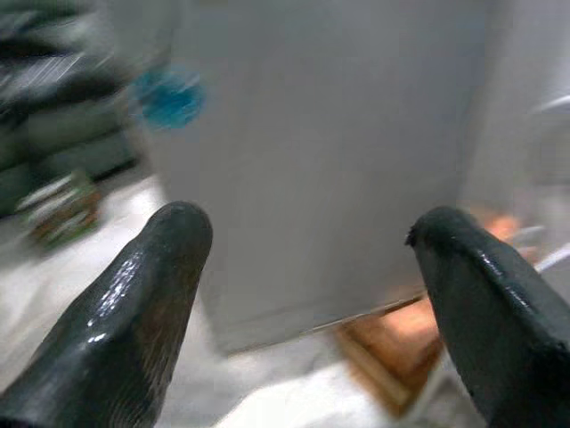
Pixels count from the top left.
(1) Camera-to-point at column 157, row 223 range? [cm] Just the number.
Solution: 8.4
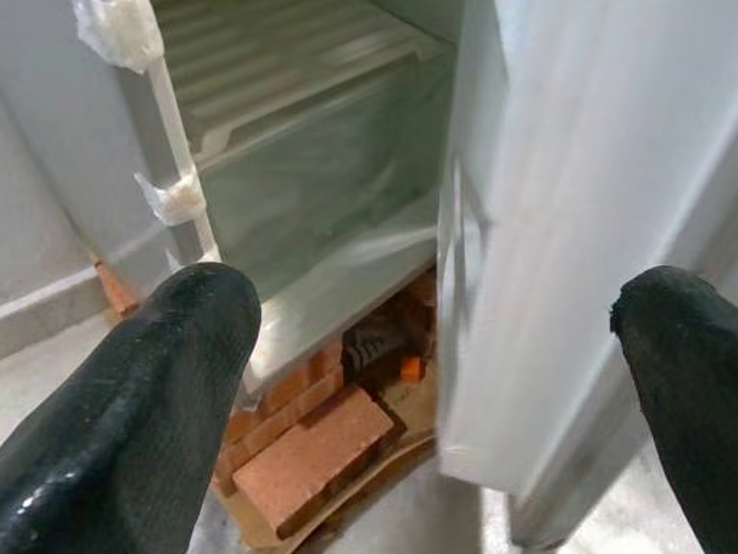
(2) Camera-to-point at column 125, row 360 range? [cm] Just the number.
Solution: 6.9
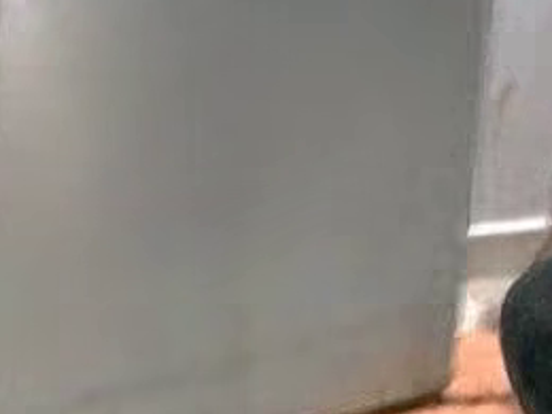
(3) Camera-to-point at column 415, row 400 range? [cm] Just the number.
Solution: 84.3
